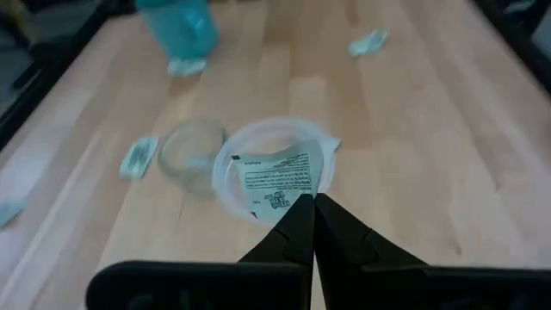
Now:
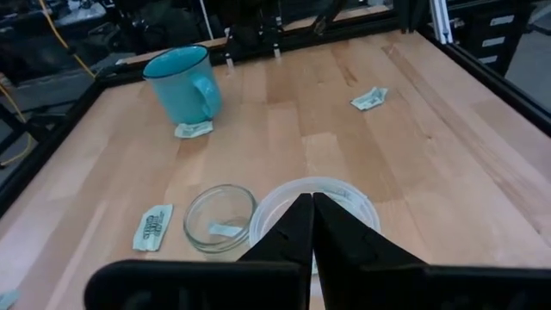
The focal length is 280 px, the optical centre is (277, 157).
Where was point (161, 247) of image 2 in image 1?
[144, 175]
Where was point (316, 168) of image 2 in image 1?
[297, 112]
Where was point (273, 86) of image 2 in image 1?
[271, 24]
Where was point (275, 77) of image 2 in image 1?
[275, 14]
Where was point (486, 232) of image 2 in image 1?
[447, 184]
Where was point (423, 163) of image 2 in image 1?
[404, 113]
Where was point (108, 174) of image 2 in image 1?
[104, 106]
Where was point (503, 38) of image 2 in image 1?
out of view
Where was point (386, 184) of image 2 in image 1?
[362, 132]
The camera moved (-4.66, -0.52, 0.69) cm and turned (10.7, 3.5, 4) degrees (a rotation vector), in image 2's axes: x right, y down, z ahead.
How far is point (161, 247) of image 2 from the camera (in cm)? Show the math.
Match in image 1: (144, 175)
Lens distortion: small
Without the rotation = (144, 175) rotated by (-10.7, -3.5, -4) degrees = (121, 241)
Shift in x = 121 - 161 = -40 px
Pixels from centre = 121 - 277 = -156 px
Depth = (focal length * move right - pixels from centre * move ahead) / shift = (280 * (-4.66) - (-156) * 0.69) / (-40) = (-1304.8 - (-107.64)) / (-40) = -1197.16 / (-40) = 29.9 cm
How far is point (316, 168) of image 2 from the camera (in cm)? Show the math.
Match in image 1: (297, 112)
Lens distortion: small
Without the rotation = (297, 112) rotated by (-10.7, -3.5, -4) degrees = (278, 164)
Shift in x = 278 - 316 = -38 px
Pixels from centre = 278 - 277 = 1 px
Depth = (focal length * move right - pixels from centre * move ahead) / shift = (280 * (-4.66) - 1 * 0.69) / (-38) = (-1304.8 - 0.69) / (-38) = -1305.49 / (-38) = 34.4 cm
